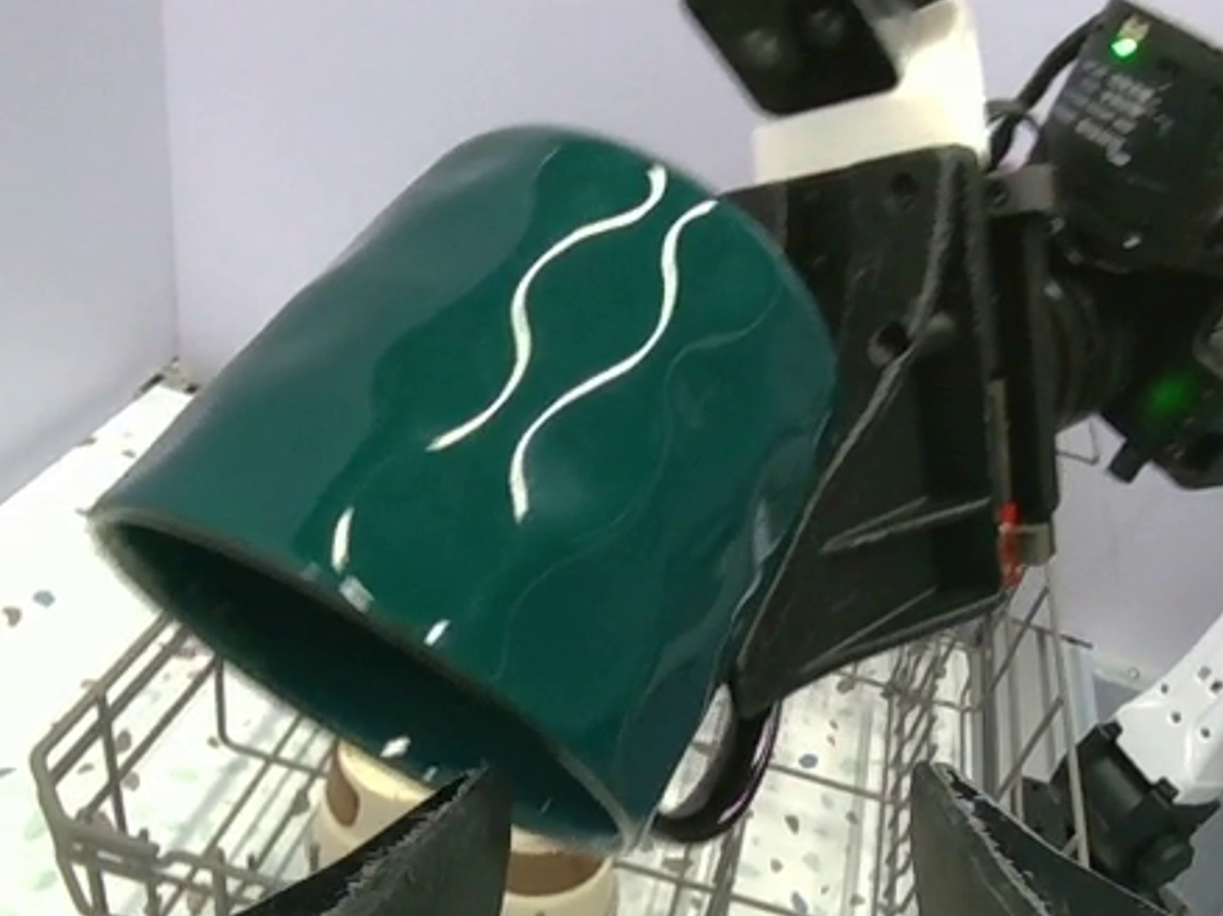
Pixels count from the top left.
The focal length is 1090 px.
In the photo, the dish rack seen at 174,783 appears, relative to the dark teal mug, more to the left.
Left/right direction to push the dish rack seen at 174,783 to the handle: right.
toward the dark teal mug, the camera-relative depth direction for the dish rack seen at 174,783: closer
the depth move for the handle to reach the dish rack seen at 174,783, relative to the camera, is farther
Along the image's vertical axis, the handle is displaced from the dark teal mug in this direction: down.
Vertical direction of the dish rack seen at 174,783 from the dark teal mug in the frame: down
